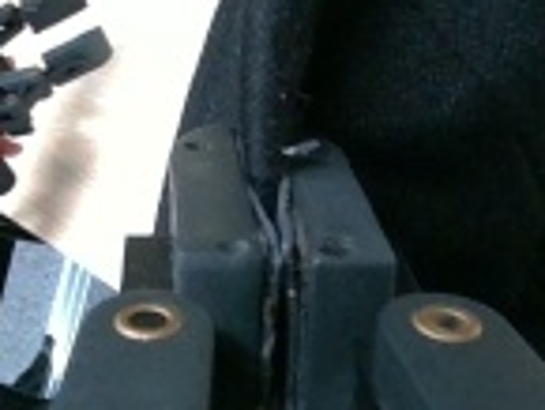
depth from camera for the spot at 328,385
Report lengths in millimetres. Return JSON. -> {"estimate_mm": 85}
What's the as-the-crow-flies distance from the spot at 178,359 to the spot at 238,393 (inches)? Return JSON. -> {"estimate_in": 0.7}
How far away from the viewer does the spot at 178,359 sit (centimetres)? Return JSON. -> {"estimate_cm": 7.0}
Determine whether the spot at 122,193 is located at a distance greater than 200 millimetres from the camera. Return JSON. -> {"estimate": true}
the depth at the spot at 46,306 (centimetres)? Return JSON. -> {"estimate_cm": 155.8}
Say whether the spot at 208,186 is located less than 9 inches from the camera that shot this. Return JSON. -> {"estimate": true}
